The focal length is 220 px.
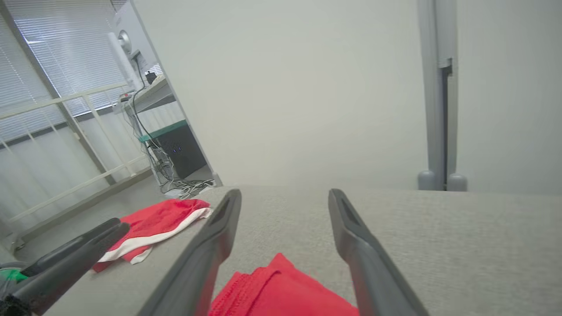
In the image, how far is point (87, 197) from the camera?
2.54 m

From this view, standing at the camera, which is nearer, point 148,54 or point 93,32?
point 148,54

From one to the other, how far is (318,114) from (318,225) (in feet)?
1.50

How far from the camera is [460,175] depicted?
0.51 metres

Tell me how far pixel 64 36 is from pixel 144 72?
1.85 metres

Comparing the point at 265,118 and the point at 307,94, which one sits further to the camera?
the point at 265,118

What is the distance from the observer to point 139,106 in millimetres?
1524

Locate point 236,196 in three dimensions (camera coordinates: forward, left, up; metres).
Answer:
(0.099, 0.020, -0.010)

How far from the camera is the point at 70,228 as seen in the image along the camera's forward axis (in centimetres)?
207.0

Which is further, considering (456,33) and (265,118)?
(265,118)

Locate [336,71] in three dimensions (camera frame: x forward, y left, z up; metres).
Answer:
(0.575, -0.152, 0.277)

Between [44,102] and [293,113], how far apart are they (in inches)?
119.83

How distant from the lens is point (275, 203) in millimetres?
401

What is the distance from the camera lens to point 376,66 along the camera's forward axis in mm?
516

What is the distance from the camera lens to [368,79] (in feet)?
1.78

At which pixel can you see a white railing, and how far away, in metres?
[89,103], 2.511 metres

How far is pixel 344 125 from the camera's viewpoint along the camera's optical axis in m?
0.64

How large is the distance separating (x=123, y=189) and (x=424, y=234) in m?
3.32

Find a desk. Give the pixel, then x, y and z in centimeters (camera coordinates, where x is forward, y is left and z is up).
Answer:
(153,94), at (138.7, 80.9, 52.5)
